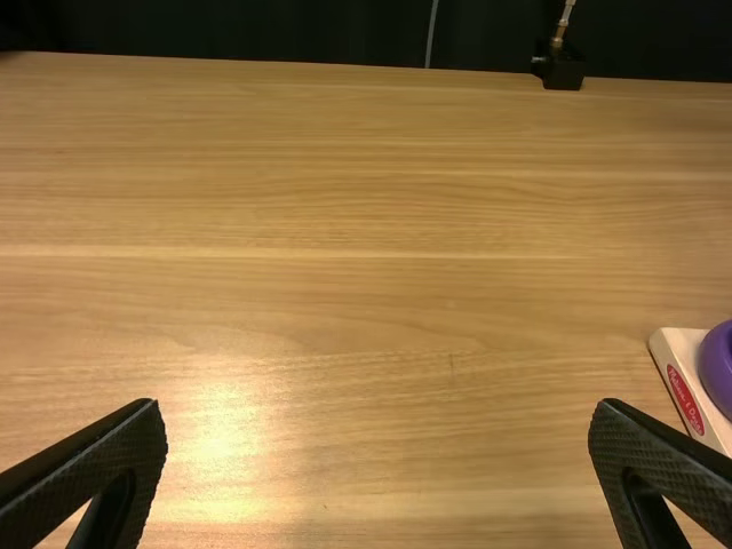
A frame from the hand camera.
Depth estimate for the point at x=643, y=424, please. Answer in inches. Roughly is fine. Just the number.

3

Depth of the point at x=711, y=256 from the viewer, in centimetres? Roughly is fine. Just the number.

33

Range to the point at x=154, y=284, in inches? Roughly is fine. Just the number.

11

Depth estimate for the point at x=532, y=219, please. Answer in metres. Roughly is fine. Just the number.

0.35

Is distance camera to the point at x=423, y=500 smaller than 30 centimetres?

Yes

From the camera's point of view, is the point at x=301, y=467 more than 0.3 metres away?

No

